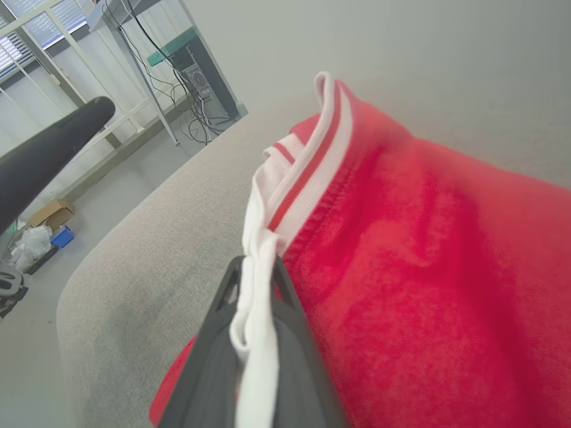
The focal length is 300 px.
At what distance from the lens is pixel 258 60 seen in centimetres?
89.2

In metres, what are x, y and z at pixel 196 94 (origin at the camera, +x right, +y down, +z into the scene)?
(-0.444, -0.593, 1.512)

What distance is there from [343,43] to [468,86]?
0.483m

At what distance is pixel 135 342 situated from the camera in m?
0.225

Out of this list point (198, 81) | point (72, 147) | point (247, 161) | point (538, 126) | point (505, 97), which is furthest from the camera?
point (198, 81)

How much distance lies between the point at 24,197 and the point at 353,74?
0.739 metres

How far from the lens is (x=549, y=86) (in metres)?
0.241

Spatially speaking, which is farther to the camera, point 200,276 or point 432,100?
point 432,100

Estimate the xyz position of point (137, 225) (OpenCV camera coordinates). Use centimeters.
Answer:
(-19.9, 1.4, 38.8)

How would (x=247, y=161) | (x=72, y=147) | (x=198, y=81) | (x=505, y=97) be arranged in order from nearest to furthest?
(x=72, y=147) → (x=505, y=97) → (x=247, y=161) → (x=198, y=81)

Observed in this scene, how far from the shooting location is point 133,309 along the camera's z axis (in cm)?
25.4

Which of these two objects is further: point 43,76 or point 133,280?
point 43,76

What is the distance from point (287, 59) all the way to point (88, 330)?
2.580 ft

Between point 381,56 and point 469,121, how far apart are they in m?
0.494

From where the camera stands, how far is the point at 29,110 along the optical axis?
1715 millimetres

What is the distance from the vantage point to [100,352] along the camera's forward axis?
0.236 metres

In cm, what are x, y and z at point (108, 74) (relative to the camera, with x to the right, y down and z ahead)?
(-116.2, -91.9, 192.4)

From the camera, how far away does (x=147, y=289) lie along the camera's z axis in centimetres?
26.7

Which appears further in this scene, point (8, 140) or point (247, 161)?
point (8, 140)

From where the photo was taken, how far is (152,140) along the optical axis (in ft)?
7.038

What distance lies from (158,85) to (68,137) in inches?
72.49

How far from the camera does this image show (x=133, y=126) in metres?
2.124

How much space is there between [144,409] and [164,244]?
0.169 m
